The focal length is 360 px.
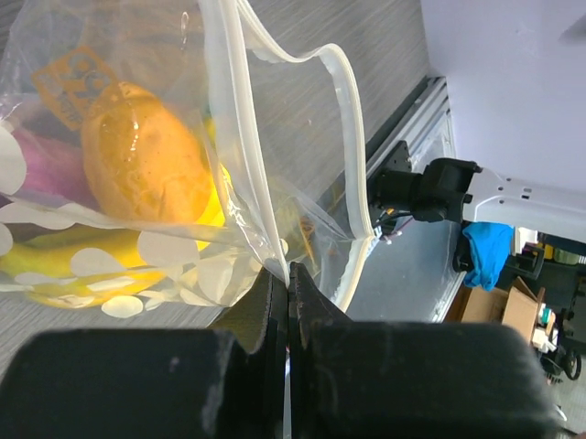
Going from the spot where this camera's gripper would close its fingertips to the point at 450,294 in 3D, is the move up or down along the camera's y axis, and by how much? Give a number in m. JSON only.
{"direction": "down", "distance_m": 0.181}

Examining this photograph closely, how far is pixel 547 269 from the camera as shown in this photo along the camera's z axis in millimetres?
3608

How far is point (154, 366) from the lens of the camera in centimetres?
3.2

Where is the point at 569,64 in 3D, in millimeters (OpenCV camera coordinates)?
(454, -259, 586)

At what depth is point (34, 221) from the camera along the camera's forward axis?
23.1 cm

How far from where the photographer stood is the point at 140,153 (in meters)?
0.224

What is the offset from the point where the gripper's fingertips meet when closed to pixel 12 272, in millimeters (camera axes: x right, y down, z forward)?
(-187, 16, 91)

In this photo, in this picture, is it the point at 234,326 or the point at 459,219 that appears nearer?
the point at 234,326

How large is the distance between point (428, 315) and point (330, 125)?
2.008 feet

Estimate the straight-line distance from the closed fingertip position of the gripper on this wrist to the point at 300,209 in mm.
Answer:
318

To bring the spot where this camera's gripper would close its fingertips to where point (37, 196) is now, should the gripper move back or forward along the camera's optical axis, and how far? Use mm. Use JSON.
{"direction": "forward", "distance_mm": 80}

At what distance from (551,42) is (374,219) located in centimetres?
40.8

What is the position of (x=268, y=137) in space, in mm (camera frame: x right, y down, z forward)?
(-28, -95, 406)

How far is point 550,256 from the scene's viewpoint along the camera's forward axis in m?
3.677

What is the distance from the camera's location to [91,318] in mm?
297

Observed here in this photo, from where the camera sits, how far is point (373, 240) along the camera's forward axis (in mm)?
614

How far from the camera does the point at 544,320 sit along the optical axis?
2642 mm

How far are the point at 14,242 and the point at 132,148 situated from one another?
102 millimetres

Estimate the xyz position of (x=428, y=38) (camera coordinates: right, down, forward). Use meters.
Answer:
(0.260, -0.352, 0.685)

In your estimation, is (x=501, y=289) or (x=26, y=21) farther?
(x=501, y=289)

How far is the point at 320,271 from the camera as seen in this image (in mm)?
511

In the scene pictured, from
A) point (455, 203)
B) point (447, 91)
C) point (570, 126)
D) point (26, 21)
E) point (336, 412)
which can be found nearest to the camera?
point (336, 412)

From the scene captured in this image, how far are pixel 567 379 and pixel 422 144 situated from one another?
13.395 ft

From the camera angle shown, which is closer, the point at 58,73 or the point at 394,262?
the point at 58,73

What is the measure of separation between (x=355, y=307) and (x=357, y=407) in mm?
605

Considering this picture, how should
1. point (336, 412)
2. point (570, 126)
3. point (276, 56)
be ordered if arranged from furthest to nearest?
point (570, 126), point (276, 56), point (336, 412)

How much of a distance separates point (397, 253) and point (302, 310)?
643 millimetres
